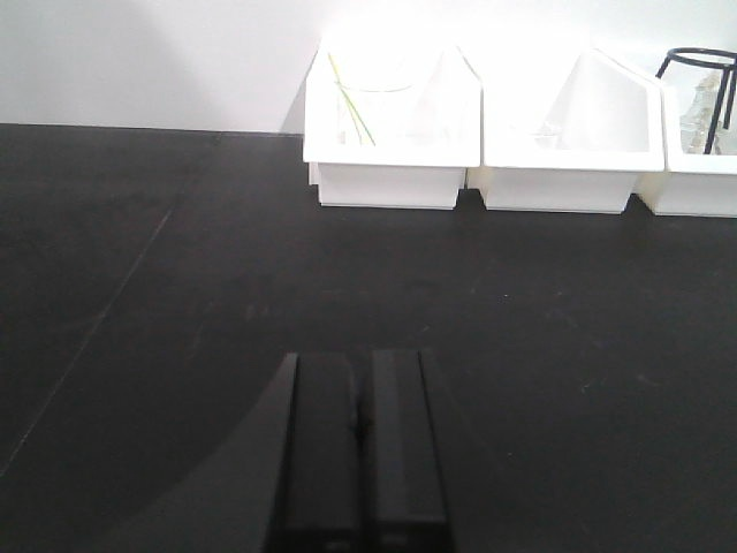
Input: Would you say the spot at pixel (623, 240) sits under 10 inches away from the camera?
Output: no
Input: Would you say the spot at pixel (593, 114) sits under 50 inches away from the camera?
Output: yes
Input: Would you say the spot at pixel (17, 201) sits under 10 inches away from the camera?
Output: no
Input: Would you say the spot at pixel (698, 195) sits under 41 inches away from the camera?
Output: yes
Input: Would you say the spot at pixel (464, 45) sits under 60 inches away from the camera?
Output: yes
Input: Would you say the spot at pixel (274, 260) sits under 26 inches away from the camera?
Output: yes
